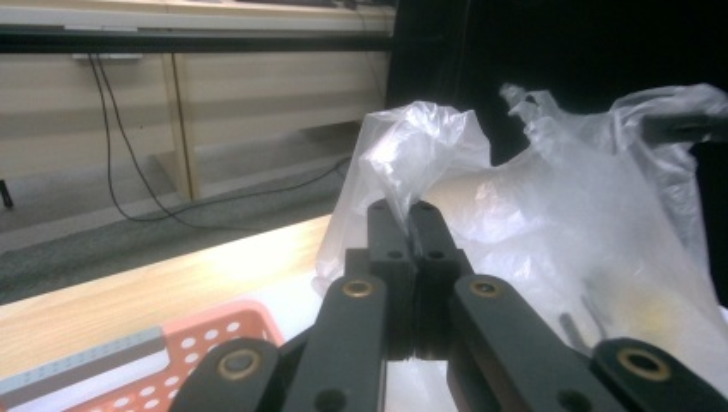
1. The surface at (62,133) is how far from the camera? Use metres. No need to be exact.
1.1m.
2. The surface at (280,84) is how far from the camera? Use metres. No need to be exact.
1.5m.
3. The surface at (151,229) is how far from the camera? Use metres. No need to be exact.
1.4m.
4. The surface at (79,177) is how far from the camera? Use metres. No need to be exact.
1.5m.
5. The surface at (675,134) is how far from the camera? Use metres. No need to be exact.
0.3m.
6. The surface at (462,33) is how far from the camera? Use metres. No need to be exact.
1.4m.
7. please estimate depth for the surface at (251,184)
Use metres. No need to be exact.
1.7m.
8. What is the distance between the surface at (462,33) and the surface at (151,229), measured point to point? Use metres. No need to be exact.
1.4m.
